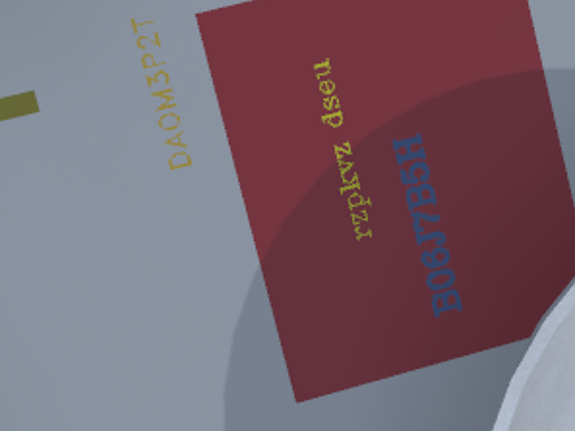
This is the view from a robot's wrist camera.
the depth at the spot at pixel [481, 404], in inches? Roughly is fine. 12
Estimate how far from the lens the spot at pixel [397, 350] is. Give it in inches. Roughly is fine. 12
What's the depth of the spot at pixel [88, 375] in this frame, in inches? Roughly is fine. 11
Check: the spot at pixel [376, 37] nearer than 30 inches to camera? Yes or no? Yes
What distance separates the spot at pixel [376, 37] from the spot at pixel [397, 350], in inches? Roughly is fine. 3
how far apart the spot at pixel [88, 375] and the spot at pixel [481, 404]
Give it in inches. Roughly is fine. 4
